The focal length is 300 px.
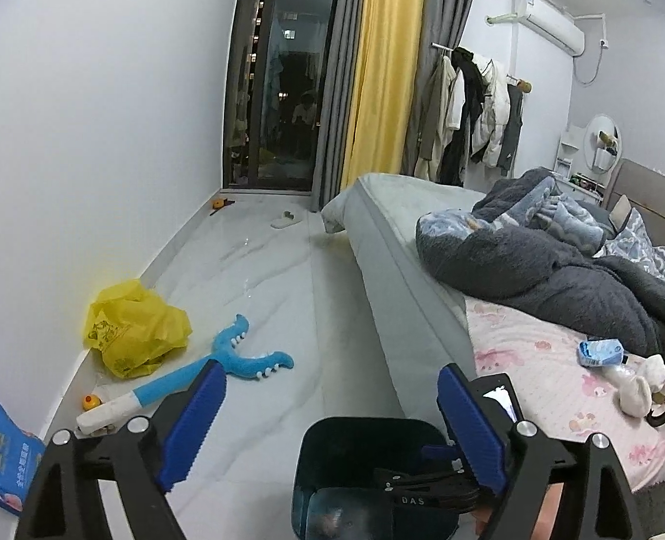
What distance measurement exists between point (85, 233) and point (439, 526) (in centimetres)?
106.0

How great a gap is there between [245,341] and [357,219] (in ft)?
1.988

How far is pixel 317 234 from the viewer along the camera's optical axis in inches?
68.03

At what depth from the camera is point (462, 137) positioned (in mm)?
1771

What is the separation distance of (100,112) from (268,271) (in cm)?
97.2

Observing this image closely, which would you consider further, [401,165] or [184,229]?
[401,165]

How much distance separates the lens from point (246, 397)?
73.8 centimetres

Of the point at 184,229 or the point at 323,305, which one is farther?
the point at 184,229

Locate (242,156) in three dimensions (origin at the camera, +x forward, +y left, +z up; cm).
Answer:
(220.5, 71.3, 91.0)

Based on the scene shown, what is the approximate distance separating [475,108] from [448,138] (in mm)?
327

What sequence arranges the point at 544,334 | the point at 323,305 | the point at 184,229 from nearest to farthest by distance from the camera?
the point at 544,334 < the point at 323,305 < the point at 184,229

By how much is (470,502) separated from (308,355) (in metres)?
0.780

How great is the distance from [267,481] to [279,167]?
2.270 meters

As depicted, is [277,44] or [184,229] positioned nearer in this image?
[184,229]

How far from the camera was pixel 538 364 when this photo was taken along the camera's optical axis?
31.7 centimetres

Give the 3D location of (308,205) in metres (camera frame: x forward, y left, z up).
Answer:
(2.152, 0.171, 0.471)

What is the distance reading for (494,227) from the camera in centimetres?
67.4

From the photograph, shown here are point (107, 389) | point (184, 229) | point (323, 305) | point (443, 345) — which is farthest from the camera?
point (184, 229)

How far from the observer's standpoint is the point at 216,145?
192.1cm

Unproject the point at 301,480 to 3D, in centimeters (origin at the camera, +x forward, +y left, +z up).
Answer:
(33.3, 4.3, -28.5)

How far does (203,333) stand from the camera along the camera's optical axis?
3.050 feet

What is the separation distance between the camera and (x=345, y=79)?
1672 mm

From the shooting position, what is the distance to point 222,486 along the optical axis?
0.501m
